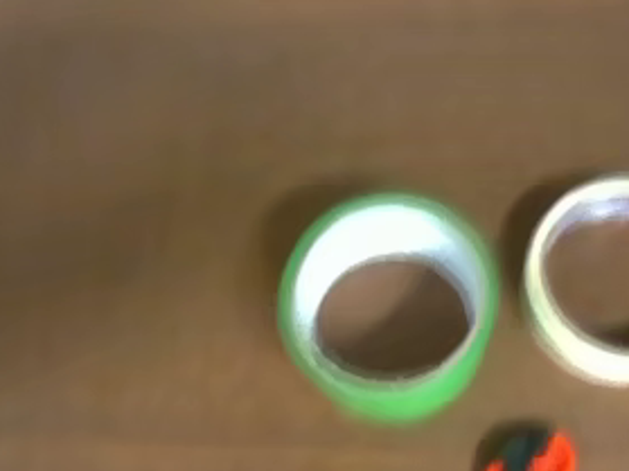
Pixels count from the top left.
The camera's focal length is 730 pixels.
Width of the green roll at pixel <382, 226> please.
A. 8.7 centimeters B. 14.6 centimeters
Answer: A.
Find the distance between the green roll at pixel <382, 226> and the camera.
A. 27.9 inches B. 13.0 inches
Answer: B.
